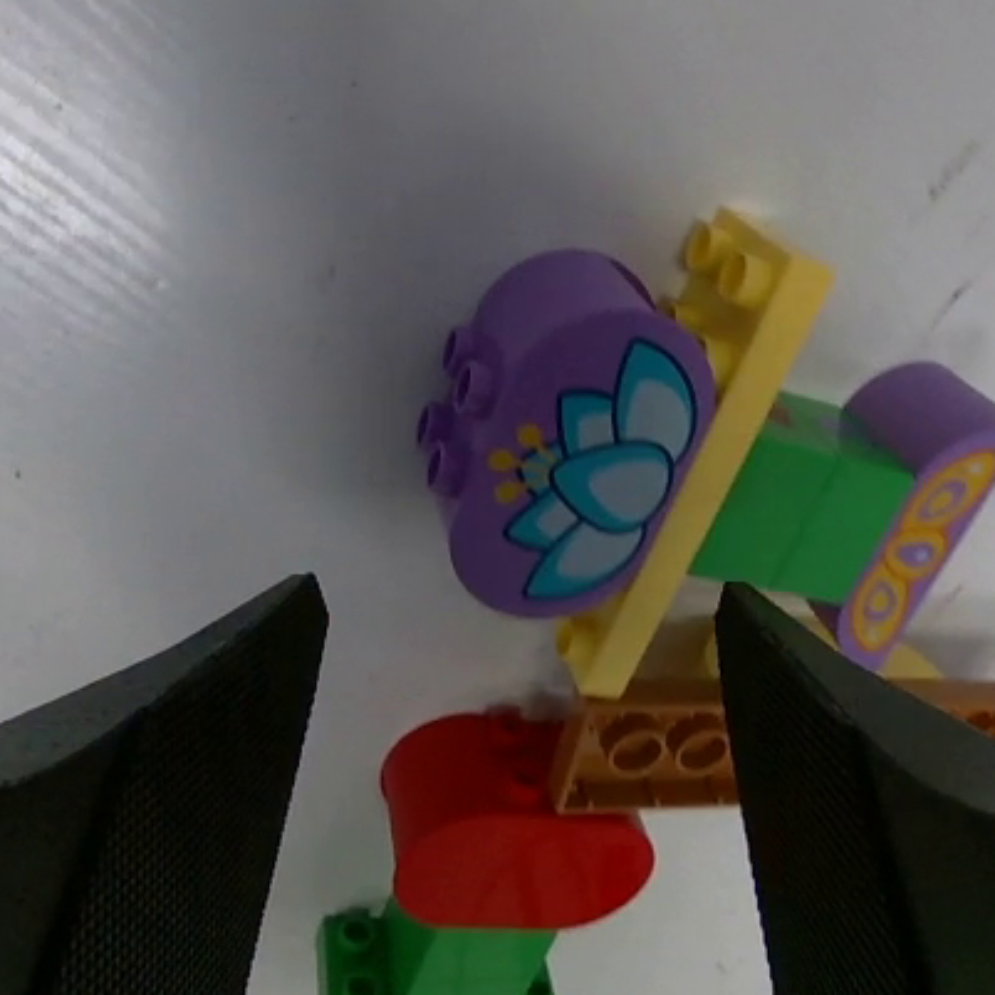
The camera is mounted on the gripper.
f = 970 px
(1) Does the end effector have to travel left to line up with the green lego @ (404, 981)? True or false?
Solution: true
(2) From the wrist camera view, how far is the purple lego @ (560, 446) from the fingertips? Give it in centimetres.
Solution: 3.0 cm
